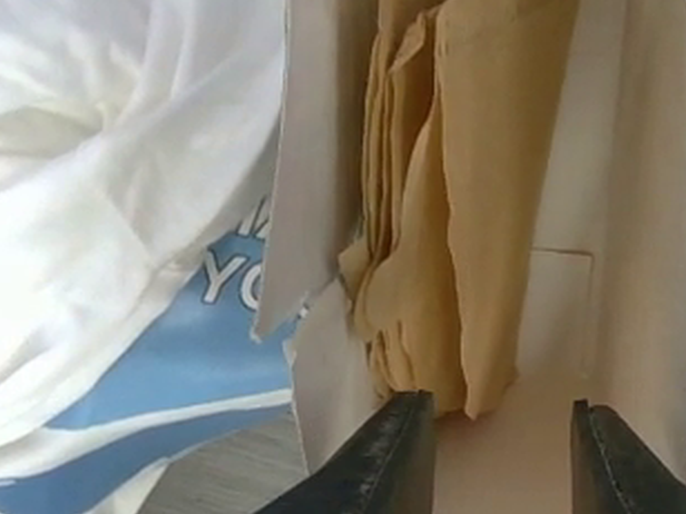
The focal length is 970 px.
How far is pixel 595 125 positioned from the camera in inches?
9.36

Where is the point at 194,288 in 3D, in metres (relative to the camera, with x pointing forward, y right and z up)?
(0.227, -0.032, -0.007)

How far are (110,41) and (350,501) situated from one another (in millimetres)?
135

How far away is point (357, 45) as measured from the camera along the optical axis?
0.478ft

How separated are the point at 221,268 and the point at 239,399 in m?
0.034

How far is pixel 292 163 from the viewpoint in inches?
5.19

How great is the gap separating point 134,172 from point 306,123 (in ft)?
0.258

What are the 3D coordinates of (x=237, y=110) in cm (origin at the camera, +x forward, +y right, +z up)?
(20.6, -2.1, 3.0)

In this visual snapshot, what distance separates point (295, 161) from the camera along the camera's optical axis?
0.436ft

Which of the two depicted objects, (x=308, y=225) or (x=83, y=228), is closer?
(x=308, y=225)

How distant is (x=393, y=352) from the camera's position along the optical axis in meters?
0.171

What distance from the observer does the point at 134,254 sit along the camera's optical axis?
210 millimetres

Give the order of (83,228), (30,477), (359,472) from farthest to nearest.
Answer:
(30,477) → (83,228) → (359,472)

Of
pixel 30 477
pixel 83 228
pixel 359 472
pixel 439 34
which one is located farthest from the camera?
pixel 30 477

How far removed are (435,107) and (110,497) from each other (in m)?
0.204

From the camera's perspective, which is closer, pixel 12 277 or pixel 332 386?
pixel 332 386

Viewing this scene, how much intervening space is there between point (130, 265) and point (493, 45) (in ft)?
0.308

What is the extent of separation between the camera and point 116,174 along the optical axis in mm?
202

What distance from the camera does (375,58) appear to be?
142 millimetres

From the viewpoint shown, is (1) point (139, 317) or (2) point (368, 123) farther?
(1) point (139, 317)

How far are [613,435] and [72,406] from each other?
0.497ft

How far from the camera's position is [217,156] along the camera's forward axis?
20.7 cm

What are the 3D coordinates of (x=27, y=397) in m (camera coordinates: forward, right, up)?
(0.231, -0.070, -0.032)
